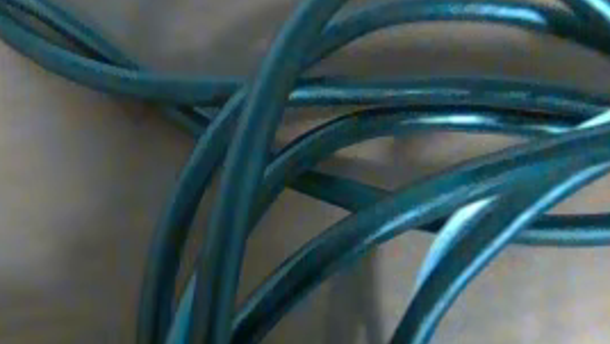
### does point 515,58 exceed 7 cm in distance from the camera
Yep.

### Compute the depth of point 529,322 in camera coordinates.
12.2 cm.

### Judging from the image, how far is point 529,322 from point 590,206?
2.2 cm.

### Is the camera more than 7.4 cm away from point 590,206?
Yep.

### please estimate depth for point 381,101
12.1 cm.

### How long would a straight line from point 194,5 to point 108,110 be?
2.3 cm.

